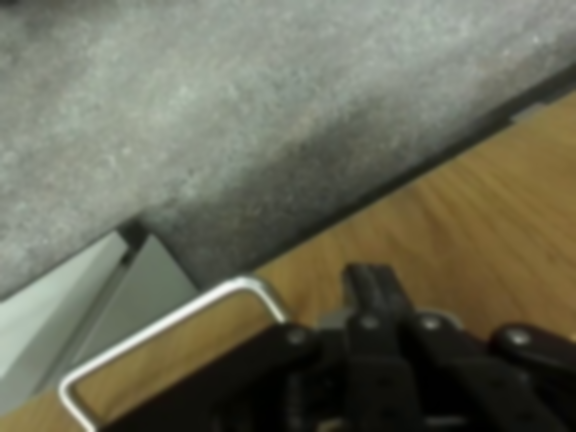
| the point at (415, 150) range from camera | 967 millimetres |
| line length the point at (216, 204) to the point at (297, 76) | 276 millimetres |
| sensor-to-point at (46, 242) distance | 1022 millimetres |
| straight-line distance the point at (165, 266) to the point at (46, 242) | 251 millimetres |
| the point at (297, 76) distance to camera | 921 millimetres |
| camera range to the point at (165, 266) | 977 millimetres |
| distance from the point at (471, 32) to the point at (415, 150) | 211 millimetres |
